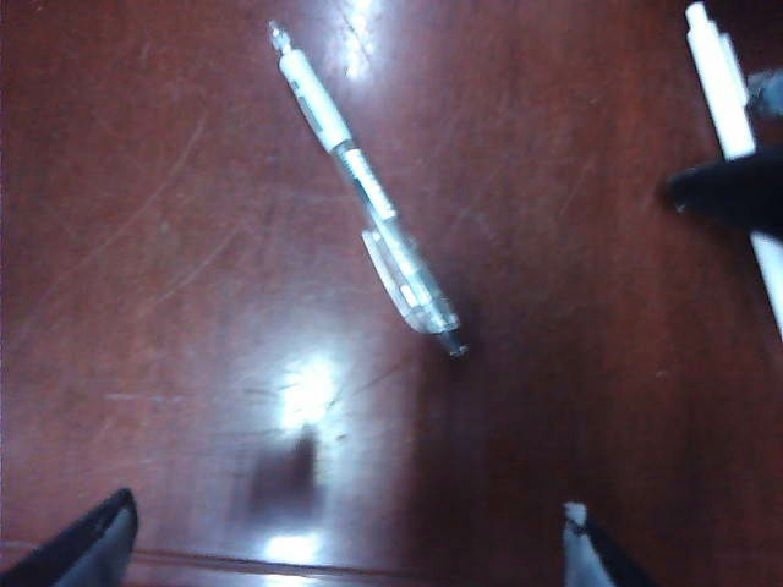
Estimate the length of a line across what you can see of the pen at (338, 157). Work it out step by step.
Physical span ≈ 13.9 cm
Edge pixels: (270, 38), (452, 357)
Span in the image = √((452 - 270)² + (357 - 38)²) = 367 px
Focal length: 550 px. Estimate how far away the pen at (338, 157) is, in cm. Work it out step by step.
Depth = focal length · physical span / span in the image = 550 · 13.9 / 367 = 20.8 cm
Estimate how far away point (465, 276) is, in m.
0.198
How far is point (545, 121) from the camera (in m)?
0.207
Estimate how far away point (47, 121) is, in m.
0.210
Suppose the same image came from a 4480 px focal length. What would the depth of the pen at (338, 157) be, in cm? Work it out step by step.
Depth = focal length · physical span / span in the image = 4480 · 13.9 / 367 = 169.7 cm
